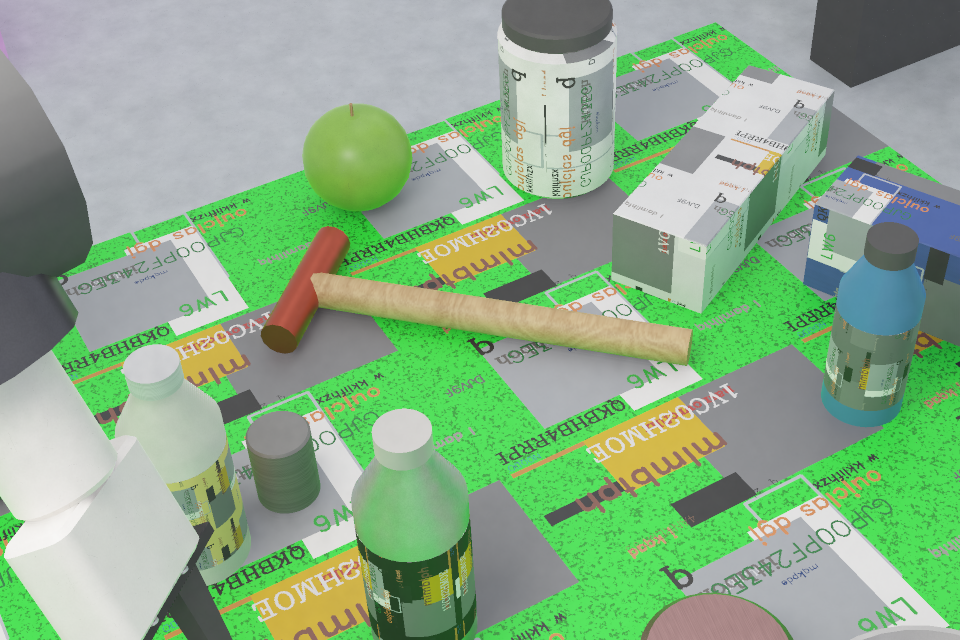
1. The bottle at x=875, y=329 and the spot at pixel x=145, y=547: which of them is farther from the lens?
the bottle at x=875, y=329
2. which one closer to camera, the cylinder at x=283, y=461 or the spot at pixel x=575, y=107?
the cylinder at x=283, y=461
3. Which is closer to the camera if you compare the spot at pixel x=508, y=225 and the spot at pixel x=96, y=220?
the spot at pixel x=508, y=225
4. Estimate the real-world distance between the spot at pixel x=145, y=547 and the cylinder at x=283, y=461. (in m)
0.270 metres
